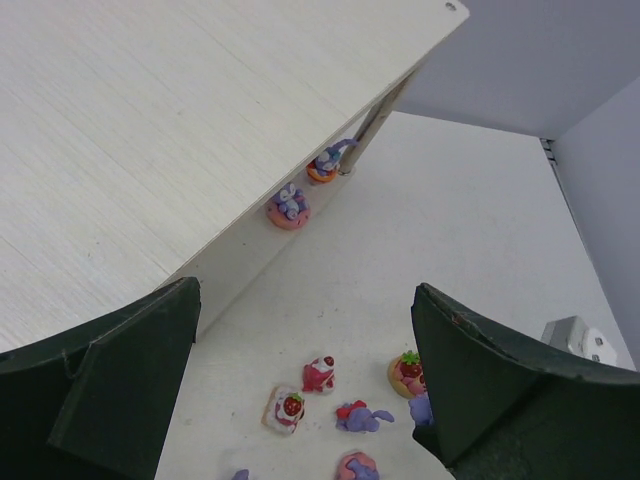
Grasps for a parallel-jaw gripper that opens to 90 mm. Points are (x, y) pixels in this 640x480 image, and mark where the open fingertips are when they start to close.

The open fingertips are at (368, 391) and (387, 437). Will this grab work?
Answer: Yes

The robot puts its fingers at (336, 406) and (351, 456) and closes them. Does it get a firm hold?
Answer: No

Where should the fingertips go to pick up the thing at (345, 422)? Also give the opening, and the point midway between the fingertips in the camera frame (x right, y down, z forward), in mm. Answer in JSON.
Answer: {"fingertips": [[354, 441], [380, 400]], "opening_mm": 61, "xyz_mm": [63, 220, 489]}

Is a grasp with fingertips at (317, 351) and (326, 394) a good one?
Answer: Yes

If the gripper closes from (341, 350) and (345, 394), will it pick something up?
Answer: No

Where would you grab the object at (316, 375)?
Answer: [[313, 352], [328, 394]]

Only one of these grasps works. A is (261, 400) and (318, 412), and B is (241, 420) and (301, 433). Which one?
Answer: A

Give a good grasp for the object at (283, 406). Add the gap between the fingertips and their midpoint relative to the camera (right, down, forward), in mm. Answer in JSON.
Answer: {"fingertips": [[267, 403], [311, 414]], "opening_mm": 55, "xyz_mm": [-34, 198, 471]}

